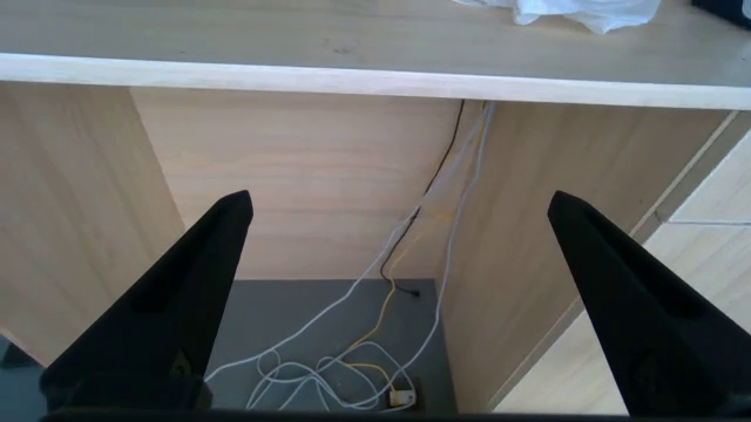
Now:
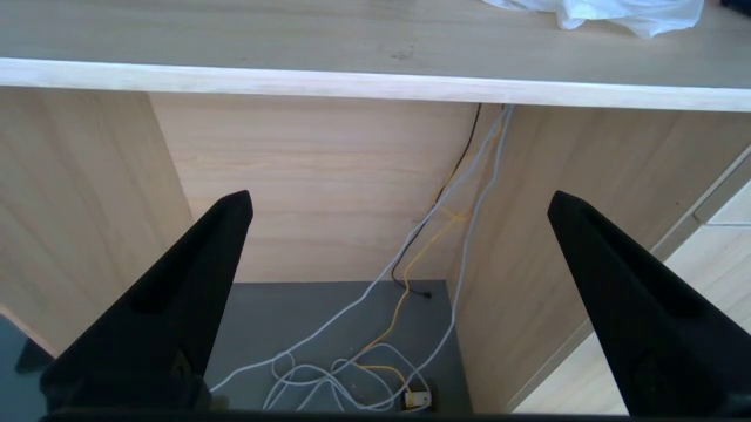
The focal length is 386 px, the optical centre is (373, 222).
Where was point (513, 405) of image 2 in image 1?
[494, 403]
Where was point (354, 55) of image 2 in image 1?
[300, 50]
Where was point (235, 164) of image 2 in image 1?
[219, 161]
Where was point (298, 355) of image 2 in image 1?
[283, 353]
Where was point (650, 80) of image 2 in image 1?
[597, 75]
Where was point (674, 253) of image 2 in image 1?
hidden
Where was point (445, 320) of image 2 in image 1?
[430, 318]
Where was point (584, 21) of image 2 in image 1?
[539, 17]
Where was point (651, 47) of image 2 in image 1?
[604, 43]
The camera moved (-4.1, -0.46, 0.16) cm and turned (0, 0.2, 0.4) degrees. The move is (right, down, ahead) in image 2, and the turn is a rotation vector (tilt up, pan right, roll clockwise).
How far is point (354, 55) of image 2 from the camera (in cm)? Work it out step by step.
Same point in image 1: (300, 50)
Lens distortion: small
Without the rotation = (300, 50) rotated by (0, -0.2, -0.4) degrees = (297, 50)
Parallax in x = 297 - 354 = -57 px
Pixels from centre = 297 - 373 = -76 px
Depth = (focal length * move right - pixels from centre * move ahead) / parallax = (386 * (-4.1) - (-76) * 0.16) / (-57) = (-1582.6 - (-12.16)) / (-57) = -1570.44 / (-57) = 27.6 cm
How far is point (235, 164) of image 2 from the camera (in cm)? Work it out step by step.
Same point in image 1: (219, 161)
Lens distortion: small
Without the rotation = (219, 161) rotated by (0, -0.2, -0.4) degrees = (217, 162)
Parallax in x = 217 - 235 = -18 px
Pixels from centre = 217 - 373 = -156 px
Depth = (focal length * move right - pixels from centre * move ahead) / parallax = (386 * (-4.1) - (-156) * 0.16) / (-18) = (-1582.6 - (-24.96)) / (-18) = -1557.64 / (-18) = 86.5 cm
